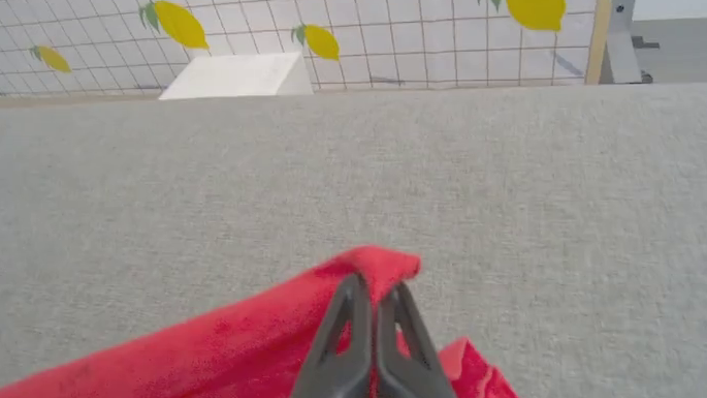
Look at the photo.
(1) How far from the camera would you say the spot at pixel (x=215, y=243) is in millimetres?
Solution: 252 mm
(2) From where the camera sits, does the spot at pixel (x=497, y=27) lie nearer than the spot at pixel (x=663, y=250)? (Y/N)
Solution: N
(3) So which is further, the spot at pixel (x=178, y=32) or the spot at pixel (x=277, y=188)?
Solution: the spot at pixel (x=178, y=32)
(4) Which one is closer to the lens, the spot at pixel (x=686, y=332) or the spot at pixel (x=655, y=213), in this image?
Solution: the spot at pixel (x=686, y=332)
